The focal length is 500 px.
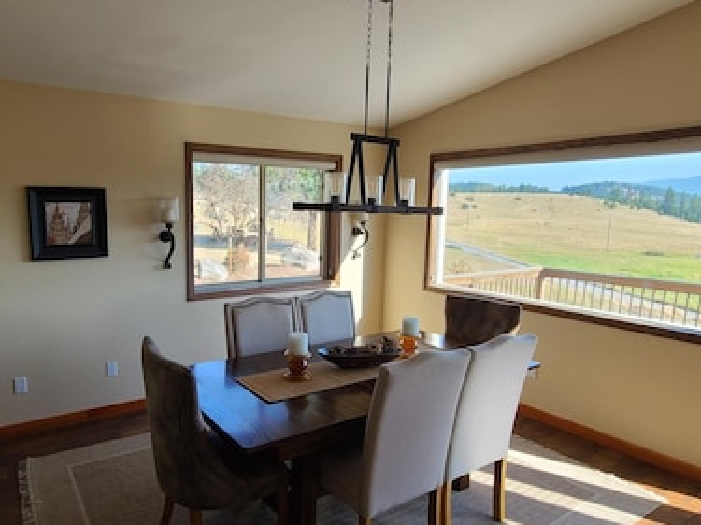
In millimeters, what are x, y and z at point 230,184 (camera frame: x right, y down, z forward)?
(-1009, -640, 3999)

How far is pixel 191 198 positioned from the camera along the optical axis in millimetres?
3677

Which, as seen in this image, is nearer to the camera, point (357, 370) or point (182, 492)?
point (182, 492)

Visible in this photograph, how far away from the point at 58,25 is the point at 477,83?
9.84 ft

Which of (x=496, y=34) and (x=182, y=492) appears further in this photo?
(x=496, y=34)

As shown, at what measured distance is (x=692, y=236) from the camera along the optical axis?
3371 mm

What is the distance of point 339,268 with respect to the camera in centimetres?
477

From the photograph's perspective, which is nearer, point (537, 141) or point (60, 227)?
point (60, 227)

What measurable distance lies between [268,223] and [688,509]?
3.31 m

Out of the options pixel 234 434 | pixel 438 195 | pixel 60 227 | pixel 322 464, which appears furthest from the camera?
pixel 438 195

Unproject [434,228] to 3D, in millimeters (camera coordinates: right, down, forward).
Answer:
(726, -302, 4735)

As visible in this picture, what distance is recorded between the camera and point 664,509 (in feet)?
9.48

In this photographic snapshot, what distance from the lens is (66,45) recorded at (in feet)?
8.40

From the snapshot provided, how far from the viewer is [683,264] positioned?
3.42 metres

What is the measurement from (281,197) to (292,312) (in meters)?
1.60

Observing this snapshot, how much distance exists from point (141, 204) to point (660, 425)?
147 inches

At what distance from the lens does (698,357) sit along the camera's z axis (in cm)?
326

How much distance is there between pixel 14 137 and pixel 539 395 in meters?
4.10

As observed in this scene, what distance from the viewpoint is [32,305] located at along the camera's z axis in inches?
120

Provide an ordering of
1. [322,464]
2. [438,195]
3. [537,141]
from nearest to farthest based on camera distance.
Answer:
1. [322,464]
2. [537,141]
3. [438,195]

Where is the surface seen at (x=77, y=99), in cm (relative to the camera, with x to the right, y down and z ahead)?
(-183, -108, 311)

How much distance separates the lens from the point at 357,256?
16.3 ft

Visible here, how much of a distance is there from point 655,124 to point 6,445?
4563 mm
